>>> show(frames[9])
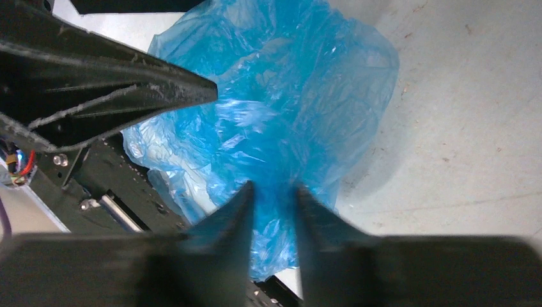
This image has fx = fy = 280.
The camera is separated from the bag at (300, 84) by 6.0 inches.
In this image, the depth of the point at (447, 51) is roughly 7.5 inches.
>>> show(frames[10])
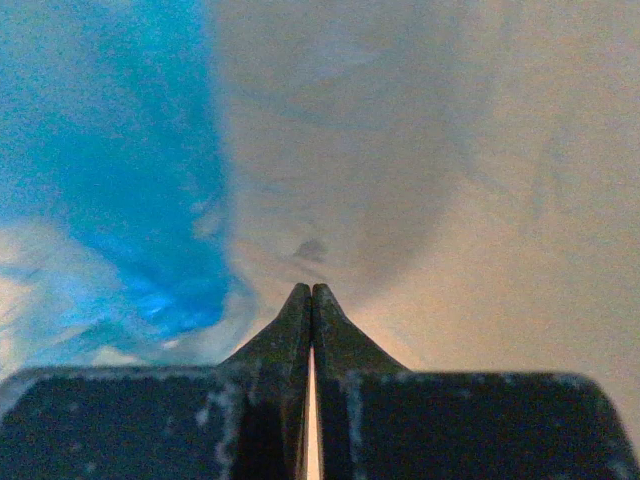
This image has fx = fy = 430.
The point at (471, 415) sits 1.3 inches from the camera.
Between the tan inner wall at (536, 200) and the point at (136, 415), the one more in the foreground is the point at (136, 415).
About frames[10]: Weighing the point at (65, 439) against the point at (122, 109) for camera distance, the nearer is the point at (65, 439).
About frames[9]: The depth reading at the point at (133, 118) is 5.3 inches.
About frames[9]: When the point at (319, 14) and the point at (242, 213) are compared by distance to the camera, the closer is the point at (242, 213).
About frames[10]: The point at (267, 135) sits 6.0 inches from the camera.
